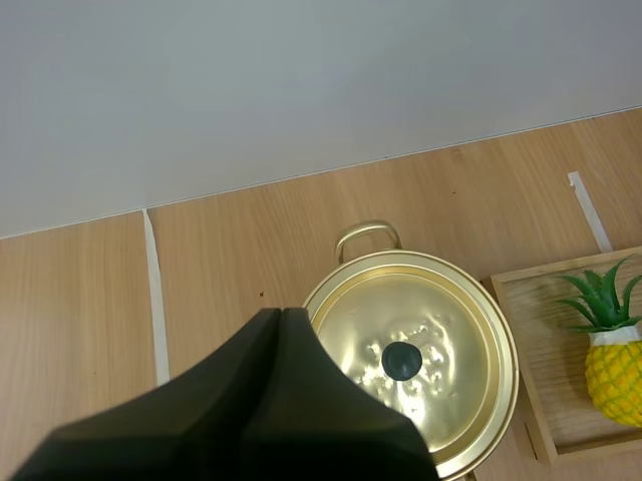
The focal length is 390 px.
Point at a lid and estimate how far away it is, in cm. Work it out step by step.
Pixel: (441, 332)
Edge pixels: (349, 261), (505, 428)
Apparent span = √((505 − 349)² + (428 − 261)²) = 229 px
Actual span ≈ 16.6 cm
Distance = focal length × actual span / apparent span = 390 × 16.6 / 229 = 28.3 cm
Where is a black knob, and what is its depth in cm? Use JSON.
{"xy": [401, 360], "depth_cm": 26.8}
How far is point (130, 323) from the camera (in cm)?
38.4
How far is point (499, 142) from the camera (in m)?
0.42
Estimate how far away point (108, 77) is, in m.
0.24
